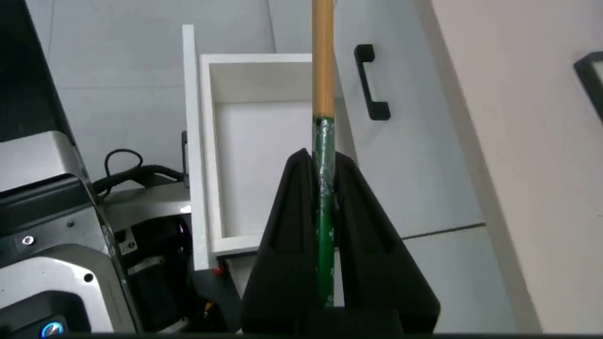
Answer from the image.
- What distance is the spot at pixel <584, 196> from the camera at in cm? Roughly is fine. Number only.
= 20
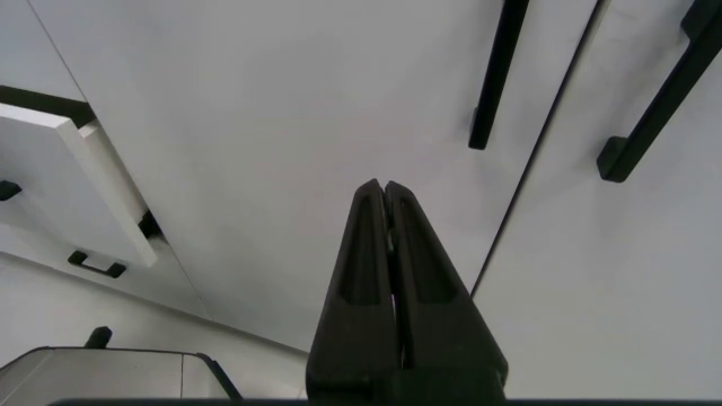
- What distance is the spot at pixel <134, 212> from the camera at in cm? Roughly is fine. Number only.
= 46
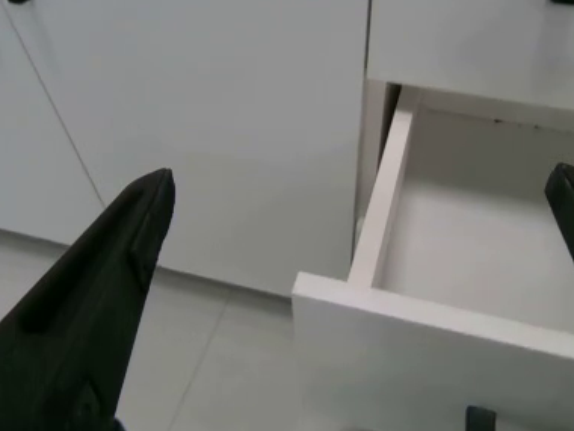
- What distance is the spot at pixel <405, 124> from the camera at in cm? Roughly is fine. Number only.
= 46
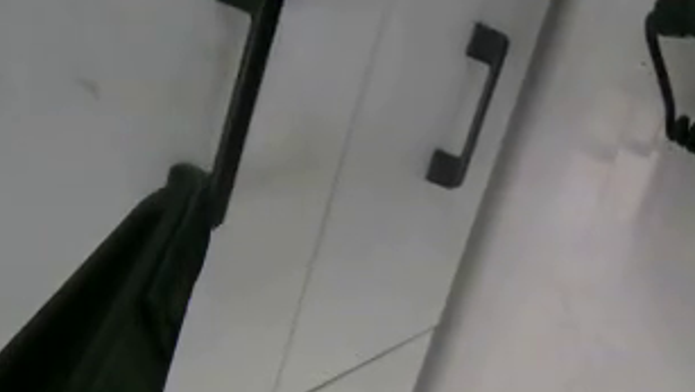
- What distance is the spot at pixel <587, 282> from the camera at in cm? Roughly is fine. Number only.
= 63
